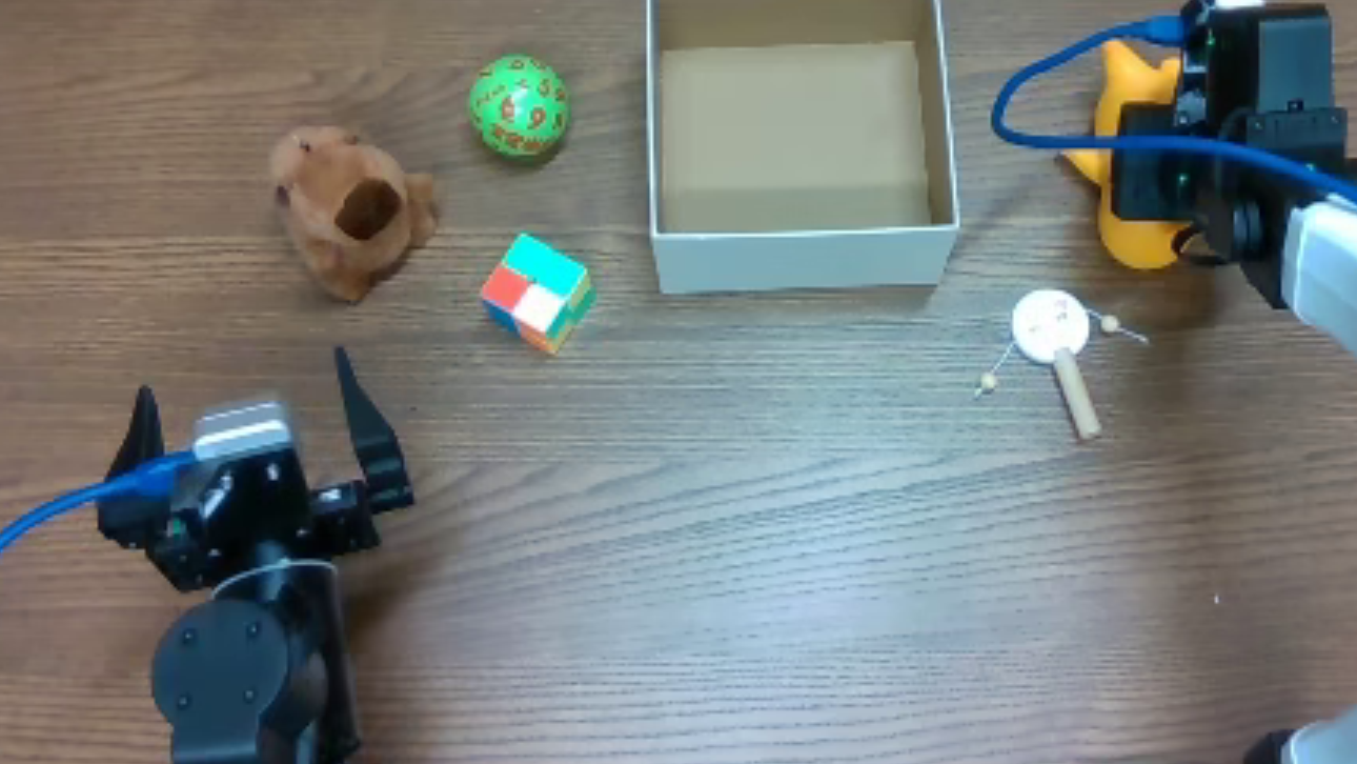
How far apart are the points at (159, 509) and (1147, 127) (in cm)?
56.5
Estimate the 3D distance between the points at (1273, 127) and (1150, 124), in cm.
12.6
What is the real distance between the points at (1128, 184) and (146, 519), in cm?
55.5
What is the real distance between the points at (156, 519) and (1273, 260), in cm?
53.7
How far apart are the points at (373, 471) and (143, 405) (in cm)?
12.4
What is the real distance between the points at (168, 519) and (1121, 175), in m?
0.54
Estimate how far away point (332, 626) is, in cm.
68.9
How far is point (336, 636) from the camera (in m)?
0.69
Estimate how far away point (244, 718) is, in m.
0.58
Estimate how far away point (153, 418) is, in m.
0.74
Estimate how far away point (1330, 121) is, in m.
0.71
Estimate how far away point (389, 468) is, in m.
0.73
